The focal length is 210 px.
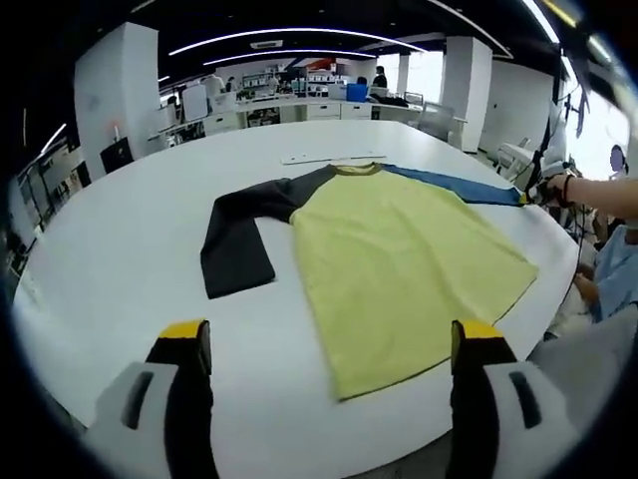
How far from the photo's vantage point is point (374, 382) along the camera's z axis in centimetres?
14.6

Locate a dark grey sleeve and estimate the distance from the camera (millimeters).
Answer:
(239, 234), 292 millimeters

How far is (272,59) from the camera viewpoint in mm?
4700

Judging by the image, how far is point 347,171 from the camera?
0.451 metres

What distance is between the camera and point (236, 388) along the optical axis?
0.136 metres

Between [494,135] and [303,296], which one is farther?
[494,135]

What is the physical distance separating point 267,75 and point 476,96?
5.661 metres

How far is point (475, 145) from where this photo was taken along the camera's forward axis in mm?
3480

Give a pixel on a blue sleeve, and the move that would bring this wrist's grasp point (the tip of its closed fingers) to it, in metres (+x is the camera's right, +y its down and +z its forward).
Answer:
(454, 187), offset (0.306, -0.164, 0.311)

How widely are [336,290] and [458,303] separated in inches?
5.77

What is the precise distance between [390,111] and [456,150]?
2872mm

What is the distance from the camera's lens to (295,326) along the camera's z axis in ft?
0.630

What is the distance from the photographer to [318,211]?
334mm

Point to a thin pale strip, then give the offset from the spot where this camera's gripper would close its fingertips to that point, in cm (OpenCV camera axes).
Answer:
[334, 159], offset (1.9, -24.7, 40.5)

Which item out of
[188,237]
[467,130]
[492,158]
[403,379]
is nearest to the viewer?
[403,379]

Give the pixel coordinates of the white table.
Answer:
(130, 249)

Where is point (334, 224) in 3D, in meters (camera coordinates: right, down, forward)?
(0.009, -0.015, 0.311)

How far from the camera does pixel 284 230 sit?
12.02 inches

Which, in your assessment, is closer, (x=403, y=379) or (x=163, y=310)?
(x=403, y=379)

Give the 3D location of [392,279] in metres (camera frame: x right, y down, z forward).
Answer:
(0.075, 0.053, 0.235)

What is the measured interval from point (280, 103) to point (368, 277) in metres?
2.567
